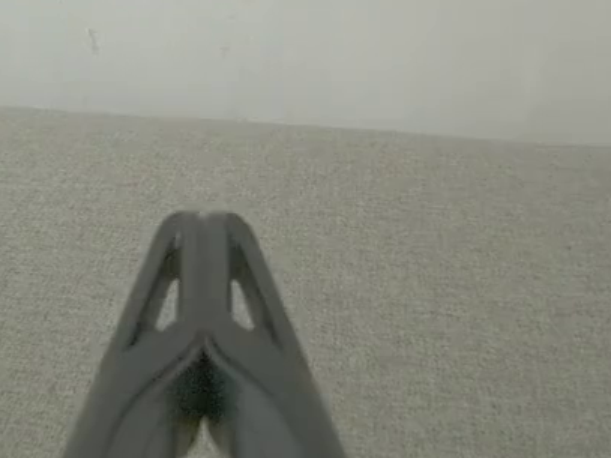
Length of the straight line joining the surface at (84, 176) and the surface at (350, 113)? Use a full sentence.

The surface at (84, 176) and the surface at (350, 113) sit about 0.258 meters from each other.

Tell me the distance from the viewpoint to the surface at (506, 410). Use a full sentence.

The surface at (506, 410) lies at roughly 0.281 meters from the camera.

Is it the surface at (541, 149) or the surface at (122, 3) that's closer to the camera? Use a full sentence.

Comparing the surface at (541, 149) with the surface at (122, 3), the nearer to the camera is the surface at (541, 149).

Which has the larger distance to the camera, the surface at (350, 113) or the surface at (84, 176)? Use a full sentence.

As for the surface at (350, 113) and the surface at (84, 176), the farther away is the surface at (350, 113).

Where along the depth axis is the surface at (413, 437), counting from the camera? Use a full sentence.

The estimated depth of the surface at (413, 437) from the camera is 0.268 meters.

